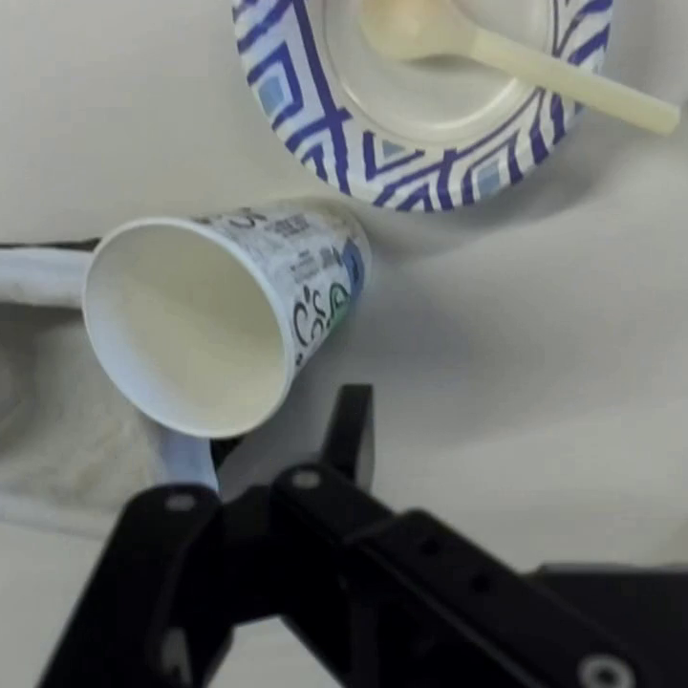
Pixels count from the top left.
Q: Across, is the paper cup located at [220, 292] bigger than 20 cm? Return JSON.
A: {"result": false}
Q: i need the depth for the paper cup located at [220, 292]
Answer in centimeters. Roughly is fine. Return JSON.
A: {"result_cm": 30}
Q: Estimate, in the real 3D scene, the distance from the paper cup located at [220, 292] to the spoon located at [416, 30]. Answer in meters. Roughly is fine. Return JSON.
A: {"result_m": 0.14}
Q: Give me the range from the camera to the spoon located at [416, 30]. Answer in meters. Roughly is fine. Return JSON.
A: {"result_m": 0.29}
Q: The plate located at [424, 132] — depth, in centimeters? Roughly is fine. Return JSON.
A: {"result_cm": 30}
